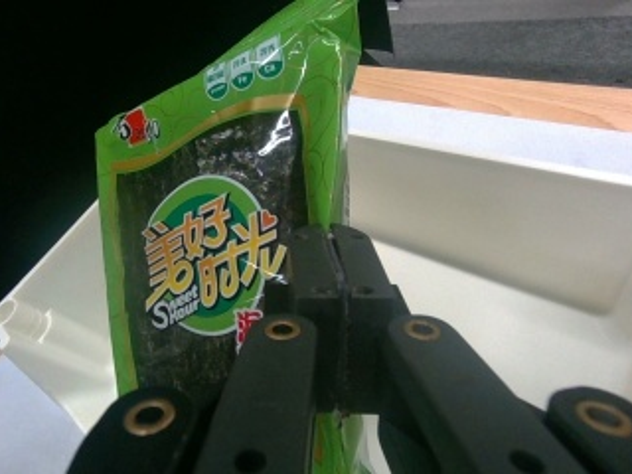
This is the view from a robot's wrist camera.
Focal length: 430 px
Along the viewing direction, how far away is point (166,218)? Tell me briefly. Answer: Point (166,218) sits about 13cm away.
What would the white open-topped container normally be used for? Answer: Holding or sorting items
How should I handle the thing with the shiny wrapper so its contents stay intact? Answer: Hold it gently by the edges and avoid squeezing or bending it, since what's inside may be brittle.
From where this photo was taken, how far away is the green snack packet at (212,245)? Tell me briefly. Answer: 12cm from the camera.
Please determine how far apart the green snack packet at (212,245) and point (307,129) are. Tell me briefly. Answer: Looks like 4cm.
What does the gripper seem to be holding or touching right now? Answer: A green snack packet
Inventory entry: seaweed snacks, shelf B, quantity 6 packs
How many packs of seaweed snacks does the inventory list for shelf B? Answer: The inventory lists 6 packs of seaweed snacks on shelf B.
